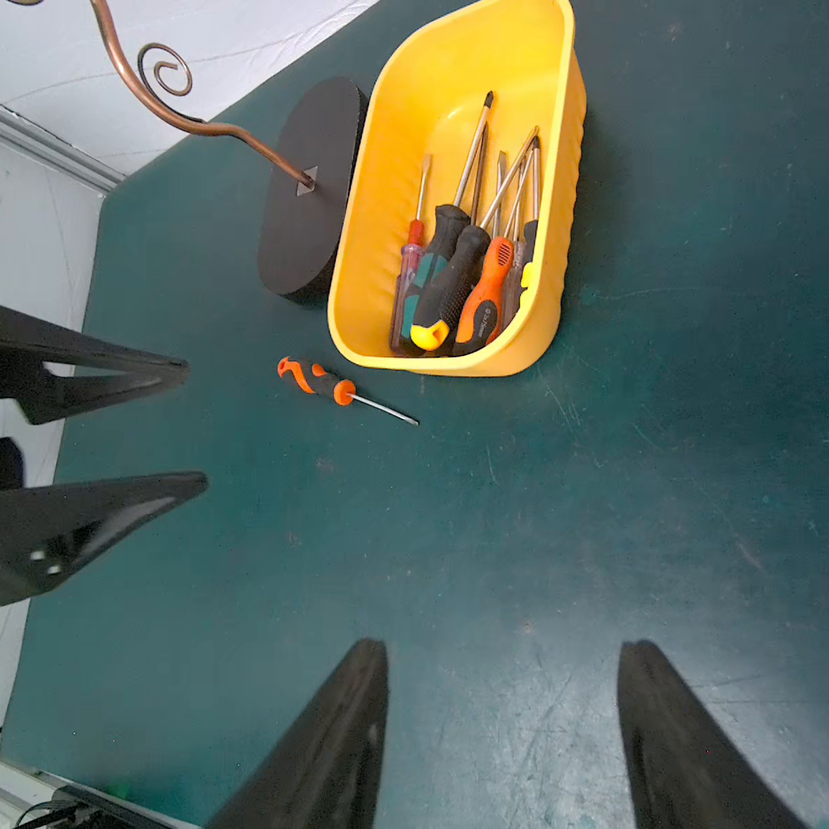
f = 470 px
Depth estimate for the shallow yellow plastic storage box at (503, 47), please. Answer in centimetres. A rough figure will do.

The shallow yellow plastic storage box appears at a camera distance of 35 centimetres.

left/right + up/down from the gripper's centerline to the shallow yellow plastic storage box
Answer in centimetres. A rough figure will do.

The lateral and vertical move bringing the gripper in line with the shallow yellow plastic storage box is 1 centimetre right and 16 centimetres up.

